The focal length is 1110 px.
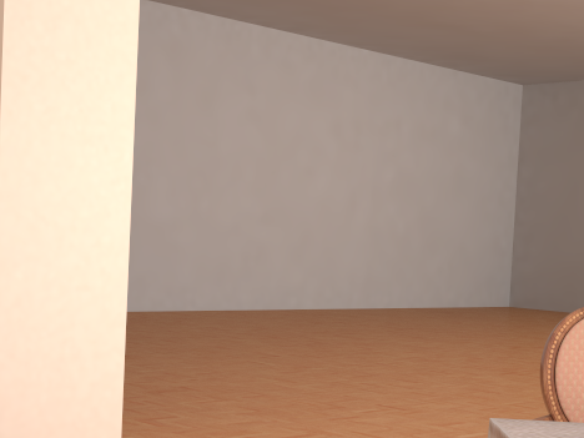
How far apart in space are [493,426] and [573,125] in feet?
57.8

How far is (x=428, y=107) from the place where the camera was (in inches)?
723

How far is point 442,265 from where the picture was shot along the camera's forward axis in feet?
61.5

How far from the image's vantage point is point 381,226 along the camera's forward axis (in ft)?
57.8

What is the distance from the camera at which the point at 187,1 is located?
14.4 metres

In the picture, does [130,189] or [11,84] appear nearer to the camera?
[11,84]

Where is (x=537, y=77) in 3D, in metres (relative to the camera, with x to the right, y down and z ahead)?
(4.21, -2.41, 19.26)

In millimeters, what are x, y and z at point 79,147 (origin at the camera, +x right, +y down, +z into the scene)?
(-903, -300, 4721)

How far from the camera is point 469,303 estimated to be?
63.3 ft

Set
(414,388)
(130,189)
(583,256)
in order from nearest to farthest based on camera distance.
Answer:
(130,189)
(414,388)
(583,256)

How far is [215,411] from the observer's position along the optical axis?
6594 mm

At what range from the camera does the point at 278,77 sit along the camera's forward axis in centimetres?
1601

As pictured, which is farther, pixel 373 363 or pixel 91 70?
pixel 373 363

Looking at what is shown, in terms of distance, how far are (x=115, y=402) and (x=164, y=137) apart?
9.95 meters

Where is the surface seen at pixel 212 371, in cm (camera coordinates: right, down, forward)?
(-61, 118, 851)

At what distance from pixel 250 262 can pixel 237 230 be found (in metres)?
0.52

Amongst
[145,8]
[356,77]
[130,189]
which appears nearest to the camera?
[130,189]

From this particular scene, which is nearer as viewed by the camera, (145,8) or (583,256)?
(145,8)

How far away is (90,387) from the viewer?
4.78m

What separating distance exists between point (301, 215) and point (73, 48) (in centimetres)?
1176

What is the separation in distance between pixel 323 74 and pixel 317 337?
5849 mm

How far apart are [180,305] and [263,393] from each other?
7.52 m

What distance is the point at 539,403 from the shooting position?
7634 mm
